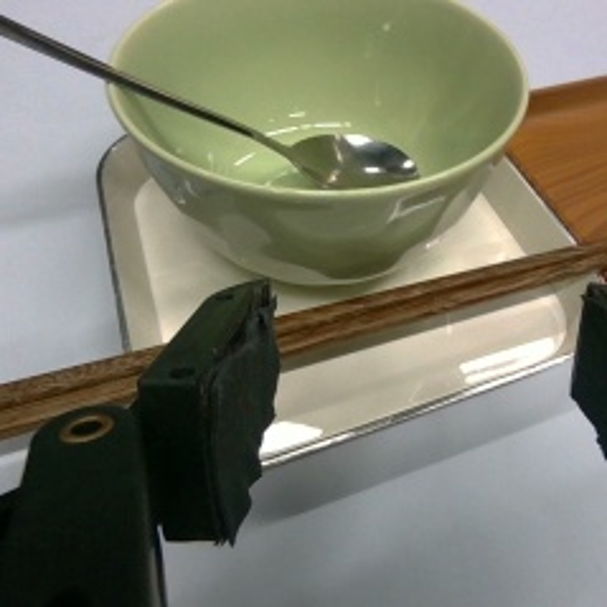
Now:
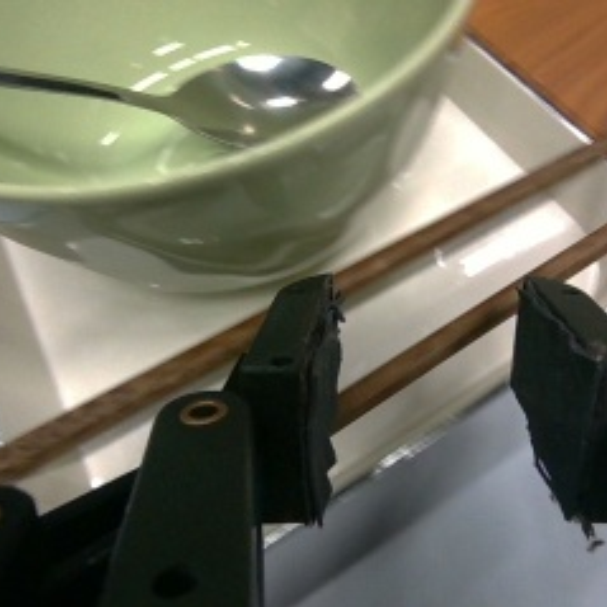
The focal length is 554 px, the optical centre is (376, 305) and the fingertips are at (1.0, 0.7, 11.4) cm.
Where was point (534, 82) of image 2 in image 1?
[546, 196]
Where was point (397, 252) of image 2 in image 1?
[429, 287]
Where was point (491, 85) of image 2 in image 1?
[514, 191]
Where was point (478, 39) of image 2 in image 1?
[512, 158]
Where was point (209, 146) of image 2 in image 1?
[304, 183]
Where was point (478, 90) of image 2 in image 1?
[504, 193]
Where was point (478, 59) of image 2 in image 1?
[509, 172]
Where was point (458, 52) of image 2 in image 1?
[497, 164]
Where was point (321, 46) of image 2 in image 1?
[400, 138]
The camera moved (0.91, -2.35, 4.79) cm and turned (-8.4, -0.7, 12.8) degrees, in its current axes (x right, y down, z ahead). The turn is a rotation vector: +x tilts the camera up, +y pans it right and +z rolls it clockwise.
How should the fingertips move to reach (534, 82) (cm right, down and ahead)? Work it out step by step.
In image 1: (546, 196)
Lens distortion: small
Without the rotation = (546, 196) rotated by (8.4, 0.7, -12.8) degrees = (522, 70)
Shift in x = 522 − 534 = -12 px
Pixels from centre = 522 − 376 = 146 px
Depth = (focal length × move right − pixels from centre × move ahead) / shift = (554 × 0.91 − 146 × 4.79) / (-12) = (504.14 − 699.34) / (-12) = -195.2 / (-12) = 16.3 cm
Right of the camera = (x − centre x) × depth / focal length = (534 − 376) × 16.3 / 554 = 4.6 cm
Down from the camera = (y − centre y) × depth / focal length = (82 − 305) × 16.3 / 554 = -6.6 cm
Offset = (right, down, depth) − fingertips = (4.6, -6.6, 16.3) − (1.0, 0.7, 11.4) = (3.6, -7.3, 4.9) cm
Between the fingers? no
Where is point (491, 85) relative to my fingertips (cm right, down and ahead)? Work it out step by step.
In image 1: (514, 191)
Lens distortion: small, but the shift is too small to rely on once the turn is undone
Estimated depth ≈ 15.6 cm
Right of the camera = (x − centre x) × depth / focal length = (491 − 376) × 15.6 / 554 = 3.2 cm
Down from the camera = (y − centre y) × depth / focal length = (85 − 305) × 15.6 / 554 = -6.2 cm
Offset = (right, down, depth) − fingertips = (3.2, -6.2, 15.6) − (1.0, 0.7, 11.4) = (2.2, -6.9, 4.2) cm
Between the fingers? no
